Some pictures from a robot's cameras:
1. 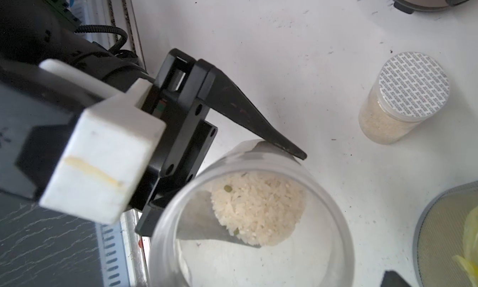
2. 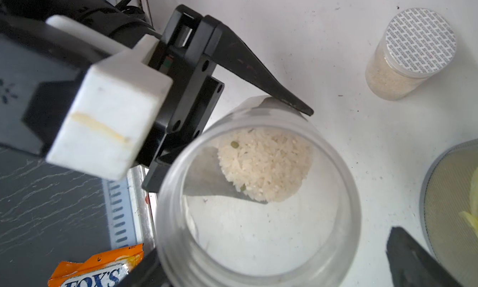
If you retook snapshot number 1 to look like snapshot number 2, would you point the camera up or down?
down

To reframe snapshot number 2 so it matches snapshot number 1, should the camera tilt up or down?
up

